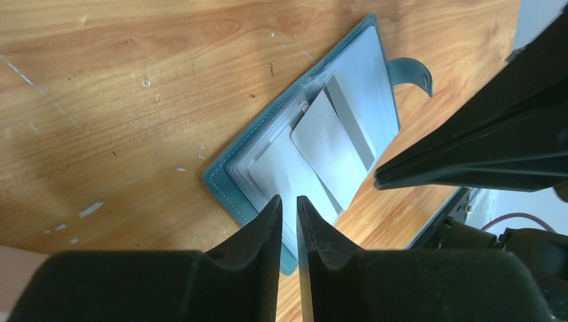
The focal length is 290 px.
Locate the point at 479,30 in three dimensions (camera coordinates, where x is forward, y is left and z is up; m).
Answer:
(0.342, -0.228, 0.160)

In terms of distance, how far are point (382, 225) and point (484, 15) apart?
283mm

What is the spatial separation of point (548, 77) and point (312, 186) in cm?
11.9

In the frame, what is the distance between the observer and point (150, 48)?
0.11 m

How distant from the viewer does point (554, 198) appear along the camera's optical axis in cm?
56.4

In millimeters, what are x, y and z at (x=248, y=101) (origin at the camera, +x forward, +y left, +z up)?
(150, 21, 32)

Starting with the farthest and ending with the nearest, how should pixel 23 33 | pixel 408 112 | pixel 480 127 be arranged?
pixel 408 112, pixel 480 127, pixel 23 33

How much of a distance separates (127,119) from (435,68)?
0.930ft

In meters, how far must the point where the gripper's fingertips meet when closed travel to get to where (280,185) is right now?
0.01

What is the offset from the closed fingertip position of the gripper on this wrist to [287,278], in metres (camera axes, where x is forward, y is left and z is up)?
(0.057, 0.000, -0.063)

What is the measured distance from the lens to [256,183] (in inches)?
5.83

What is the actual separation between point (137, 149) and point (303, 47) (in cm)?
10.4

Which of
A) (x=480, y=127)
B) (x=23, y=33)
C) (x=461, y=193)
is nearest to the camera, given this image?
(x=23, y=33)

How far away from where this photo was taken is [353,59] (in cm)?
18.1

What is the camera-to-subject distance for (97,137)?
0.11 m

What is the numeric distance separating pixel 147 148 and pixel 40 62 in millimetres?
44

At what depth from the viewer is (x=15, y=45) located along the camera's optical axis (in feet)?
0.29

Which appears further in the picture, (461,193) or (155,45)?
(461,193)

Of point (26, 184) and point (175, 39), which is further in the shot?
point (175, 39)

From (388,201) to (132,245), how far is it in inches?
9.06

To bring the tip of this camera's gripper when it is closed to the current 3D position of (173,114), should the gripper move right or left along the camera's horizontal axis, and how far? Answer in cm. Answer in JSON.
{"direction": "left", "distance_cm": 5.0}

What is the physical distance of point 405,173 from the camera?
13.4 cm

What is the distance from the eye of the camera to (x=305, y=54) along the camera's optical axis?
0.551 ft

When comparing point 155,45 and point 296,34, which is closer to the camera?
point 155,45

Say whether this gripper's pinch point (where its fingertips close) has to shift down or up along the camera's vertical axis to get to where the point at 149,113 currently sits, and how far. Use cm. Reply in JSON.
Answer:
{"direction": "up", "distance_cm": 4.0}

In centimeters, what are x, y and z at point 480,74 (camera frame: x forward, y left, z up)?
(38.2, -25.6, 12.0)

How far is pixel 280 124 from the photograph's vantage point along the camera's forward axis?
6.04 inches
